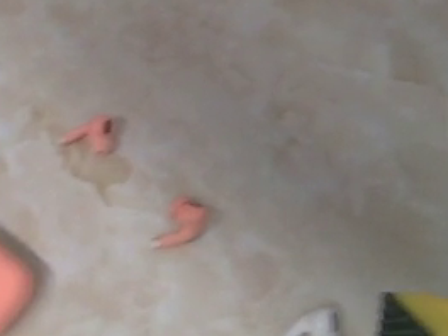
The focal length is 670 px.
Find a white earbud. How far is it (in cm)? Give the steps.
Position in the image: (311, 333)
Edge pixels: (285, 332), (340, 332)
Size in the image = 340 − 285 = 55 px
Real size ≈ 2.6 cm
Distance from the camera = focal length × real size ÷ size in the image = 670 × 2.6 ÷ 55 = 31.7 cm
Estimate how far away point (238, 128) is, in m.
0.391
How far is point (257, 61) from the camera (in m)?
0.415
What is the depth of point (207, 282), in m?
0.343
